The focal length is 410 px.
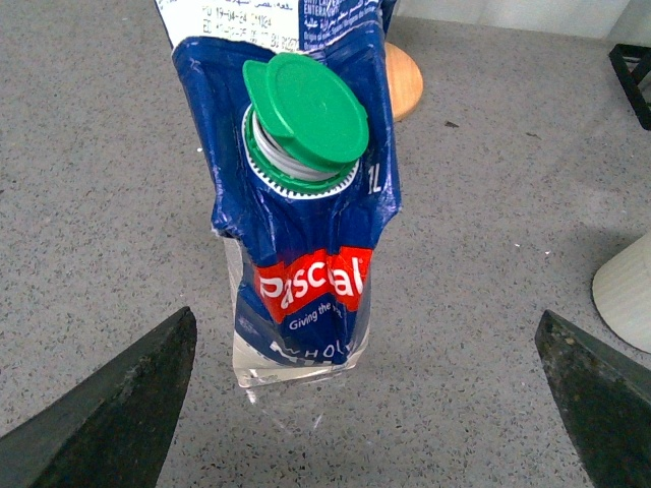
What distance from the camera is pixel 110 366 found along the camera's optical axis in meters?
0.078

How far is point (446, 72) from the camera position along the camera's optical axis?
1.435 ft

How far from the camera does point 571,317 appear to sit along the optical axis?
0.967 ft

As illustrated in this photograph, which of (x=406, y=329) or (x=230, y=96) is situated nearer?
(x=230, y=96)

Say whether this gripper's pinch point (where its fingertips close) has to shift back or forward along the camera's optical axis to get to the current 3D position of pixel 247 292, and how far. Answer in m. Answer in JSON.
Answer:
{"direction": "forward", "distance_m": 0.023}

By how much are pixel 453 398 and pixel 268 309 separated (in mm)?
189

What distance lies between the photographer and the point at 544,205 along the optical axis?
35.0cm

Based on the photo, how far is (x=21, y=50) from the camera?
1.300 ft

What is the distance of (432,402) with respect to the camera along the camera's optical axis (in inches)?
10.02

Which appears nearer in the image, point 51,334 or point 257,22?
point 257,22

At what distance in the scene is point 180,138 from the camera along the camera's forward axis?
352 millimetres

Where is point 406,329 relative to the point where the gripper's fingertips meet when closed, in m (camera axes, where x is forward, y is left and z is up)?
(0.176, -0.045, -0.036)

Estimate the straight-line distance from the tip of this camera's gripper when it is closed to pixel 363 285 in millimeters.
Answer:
13

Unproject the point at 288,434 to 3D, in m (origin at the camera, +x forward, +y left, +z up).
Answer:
(0.238, 0.021, -0.108)

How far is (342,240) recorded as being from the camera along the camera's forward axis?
4.33 inches

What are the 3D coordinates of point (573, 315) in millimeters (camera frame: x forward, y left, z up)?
(296, -182, -48)

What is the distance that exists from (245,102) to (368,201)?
39mm

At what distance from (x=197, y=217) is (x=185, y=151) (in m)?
0.071

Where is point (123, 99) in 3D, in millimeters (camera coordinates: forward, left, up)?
(372, 186, 140)

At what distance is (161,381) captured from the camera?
0.083m

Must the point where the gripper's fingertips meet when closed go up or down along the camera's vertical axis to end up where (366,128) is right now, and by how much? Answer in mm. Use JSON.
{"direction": "up", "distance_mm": 49}

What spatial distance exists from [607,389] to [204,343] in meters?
0.229

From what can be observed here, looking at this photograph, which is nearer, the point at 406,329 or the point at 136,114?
the point at 406,329

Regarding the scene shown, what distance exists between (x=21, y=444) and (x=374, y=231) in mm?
78

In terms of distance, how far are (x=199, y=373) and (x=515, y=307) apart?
8.79 inches

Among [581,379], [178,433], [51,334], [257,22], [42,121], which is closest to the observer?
[581,379]

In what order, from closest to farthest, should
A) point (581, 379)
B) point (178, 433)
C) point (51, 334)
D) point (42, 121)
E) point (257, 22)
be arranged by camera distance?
point (581, 379) → point (257, 22) → point (178, 433) → point (51, 334) → point (42, 121)
